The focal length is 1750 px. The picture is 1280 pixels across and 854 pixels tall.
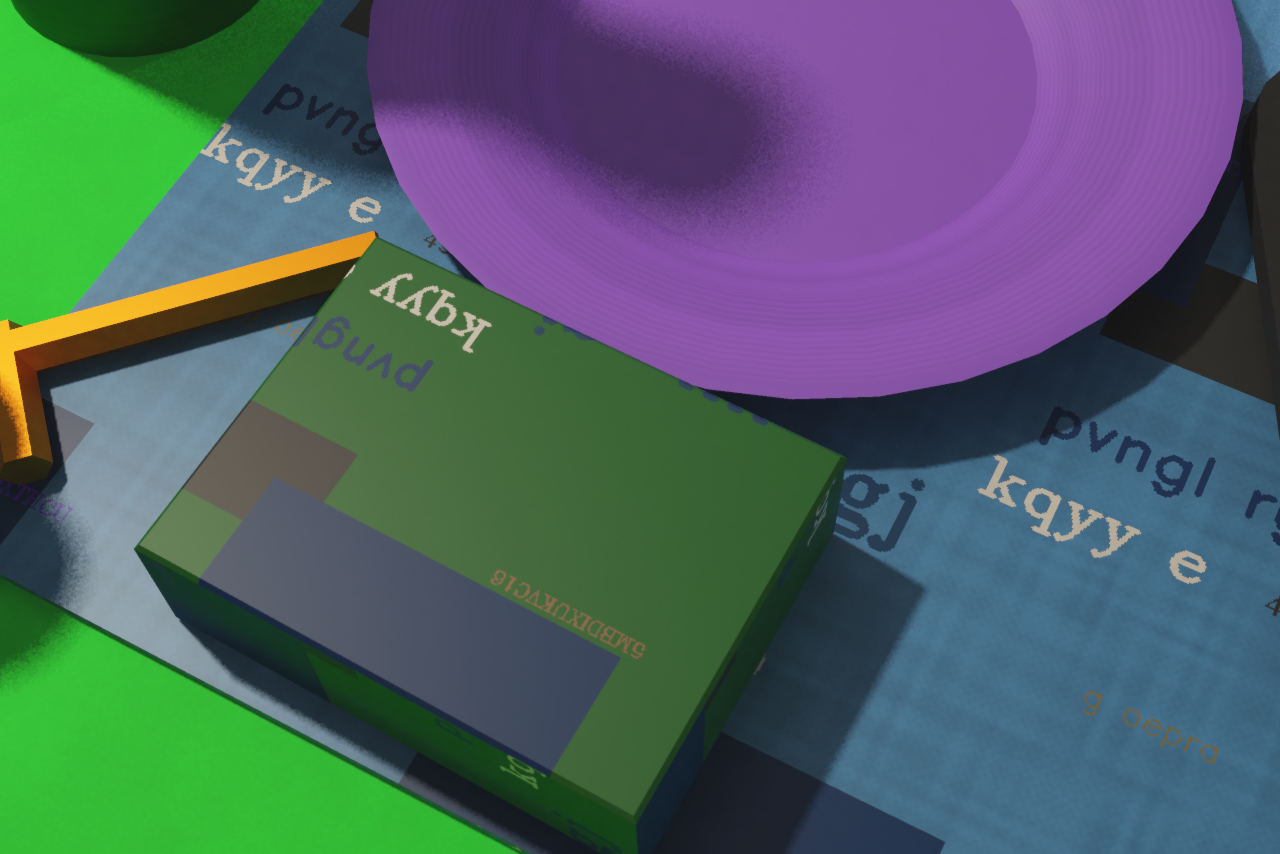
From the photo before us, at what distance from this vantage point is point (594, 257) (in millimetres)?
315

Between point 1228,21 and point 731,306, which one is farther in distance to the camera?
point 1228,21

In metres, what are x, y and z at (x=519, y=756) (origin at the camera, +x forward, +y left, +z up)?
(0.252, 0.017, -0.047)

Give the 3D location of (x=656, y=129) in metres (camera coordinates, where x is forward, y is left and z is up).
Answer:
(0.338, -0.003, 0.057)

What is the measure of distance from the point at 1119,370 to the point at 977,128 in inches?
2.22

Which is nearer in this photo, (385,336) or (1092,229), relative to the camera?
(385,336)

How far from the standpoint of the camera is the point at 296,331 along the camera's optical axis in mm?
321

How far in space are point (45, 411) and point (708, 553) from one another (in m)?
0.13

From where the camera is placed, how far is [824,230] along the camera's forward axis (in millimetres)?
325

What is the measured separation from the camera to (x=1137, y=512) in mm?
300

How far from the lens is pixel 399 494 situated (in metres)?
0.27

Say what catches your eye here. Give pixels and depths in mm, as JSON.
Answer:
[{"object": "hex key", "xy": [143, 328], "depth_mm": 315}]

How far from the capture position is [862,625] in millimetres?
291

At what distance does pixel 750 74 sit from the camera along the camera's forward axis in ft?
1.13

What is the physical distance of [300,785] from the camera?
28.1 centimetres

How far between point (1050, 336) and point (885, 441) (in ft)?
0.11

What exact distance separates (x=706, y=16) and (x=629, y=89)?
0.02 metres

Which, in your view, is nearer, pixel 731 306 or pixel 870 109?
pixel 731 306
